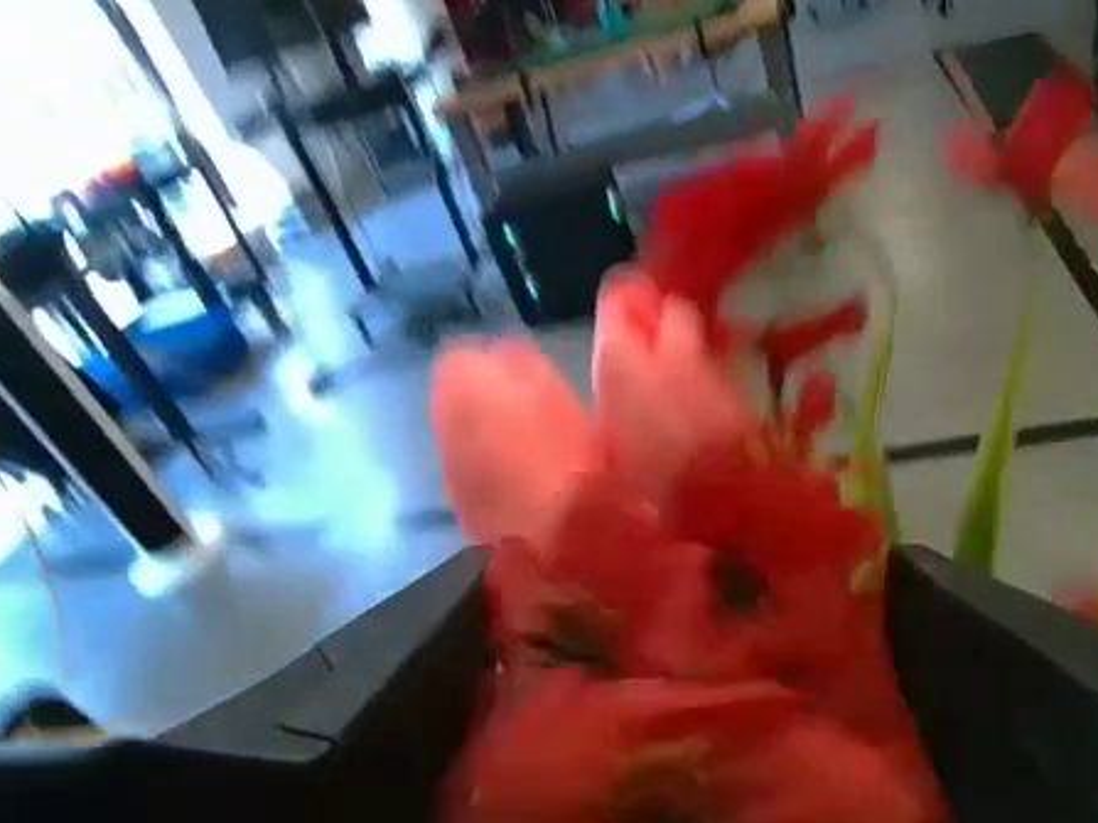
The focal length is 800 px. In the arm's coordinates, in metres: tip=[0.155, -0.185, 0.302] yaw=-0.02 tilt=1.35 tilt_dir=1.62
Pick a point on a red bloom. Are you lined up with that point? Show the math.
Red bloom: pixel (681, 617)
Going straight down, the gripper lands at: (713, 581)
Gap right in the image ≈ -0.003 m
Gap up in the image ≈ -0.015 m
Image right, in the arm's axes = (cos(yaw), sin(yaw)) = (cos(-0.02), sin(-0.02)) = (1.000, -0.020)
Image up, in the arm's axes = (-sin(yaw), cos(yaw)) = (0.020, 1.000)
Move = gap right · image right + gap up · image up = -0.003 · (1.000, -0.020) + (-0.015) · (0.020, 1.000) = (-0.003, -0.015) m
New position = tip + move = (0.155, -0.185) + (-0.003, -0.015) = (0.152, -0.200) m
Distance to move = √((-0.003)² + (-0.015)²) = 0.015 m
Lined up (within 0.02 m)? 0.015 < 0.02, so yes
